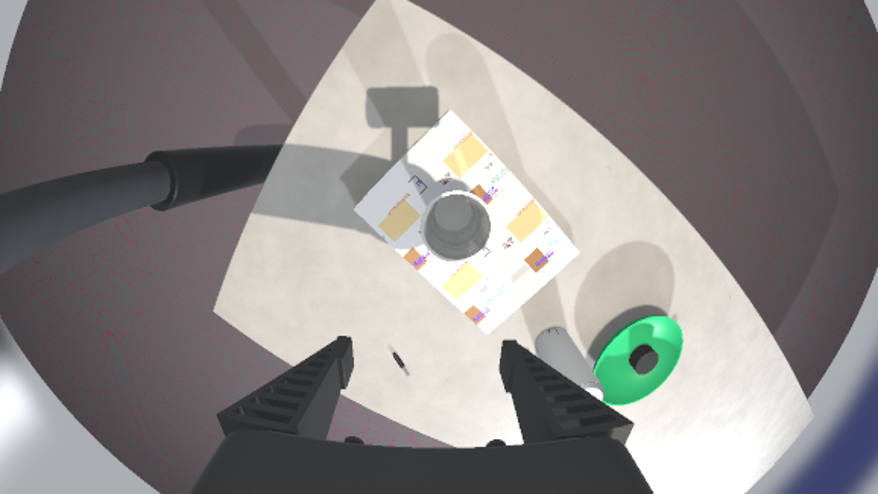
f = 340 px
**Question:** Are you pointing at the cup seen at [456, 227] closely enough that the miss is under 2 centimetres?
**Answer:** no

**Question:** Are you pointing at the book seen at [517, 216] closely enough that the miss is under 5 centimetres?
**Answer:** no

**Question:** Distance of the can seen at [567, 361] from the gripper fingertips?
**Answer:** About 11.6 inches from the can seen at [567, 361].

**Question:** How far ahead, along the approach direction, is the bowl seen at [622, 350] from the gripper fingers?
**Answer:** It's 10.8 inches.

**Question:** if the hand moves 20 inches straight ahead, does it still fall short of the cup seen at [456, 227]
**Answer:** no

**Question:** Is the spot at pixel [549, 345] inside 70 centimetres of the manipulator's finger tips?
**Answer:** yes

